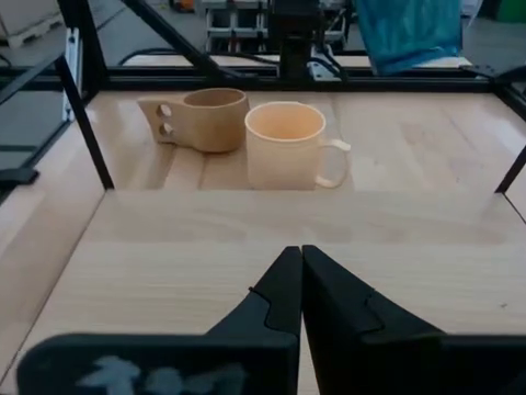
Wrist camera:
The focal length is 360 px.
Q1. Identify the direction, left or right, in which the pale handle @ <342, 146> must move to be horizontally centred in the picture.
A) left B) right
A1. A

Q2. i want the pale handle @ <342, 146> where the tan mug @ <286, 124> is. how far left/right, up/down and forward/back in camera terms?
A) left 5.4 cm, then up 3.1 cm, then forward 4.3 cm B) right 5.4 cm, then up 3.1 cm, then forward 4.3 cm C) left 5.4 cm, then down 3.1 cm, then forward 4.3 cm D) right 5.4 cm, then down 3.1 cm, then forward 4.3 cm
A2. A

